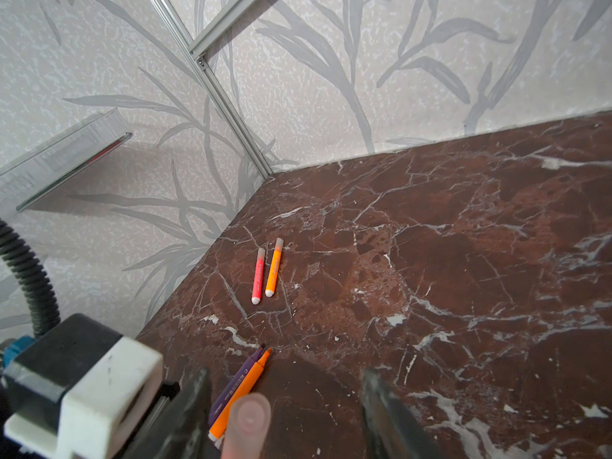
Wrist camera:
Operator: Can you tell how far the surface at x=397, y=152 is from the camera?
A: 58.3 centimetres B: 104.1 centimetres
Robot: A
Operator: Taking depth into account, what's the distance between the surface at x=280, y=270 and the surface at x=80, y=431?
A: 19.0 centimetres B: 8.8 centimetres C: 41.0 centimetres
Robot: C
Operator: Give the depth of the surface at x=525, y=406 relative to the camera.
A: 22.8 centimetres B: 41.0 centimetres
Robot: A
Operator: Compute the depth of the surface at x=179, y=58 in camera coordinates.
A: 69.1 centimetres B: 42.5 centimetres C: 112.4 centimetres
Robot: A
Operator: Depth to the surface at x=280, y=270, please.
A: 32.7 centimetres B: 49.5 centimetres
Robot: B
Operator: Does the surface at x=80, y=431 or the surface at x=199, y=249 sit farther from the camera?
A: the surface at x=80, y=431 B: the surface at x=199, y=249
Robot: B
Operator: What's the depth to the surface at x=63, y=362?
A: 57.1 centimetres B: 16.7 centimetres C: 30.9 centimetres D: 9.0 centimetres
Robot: D
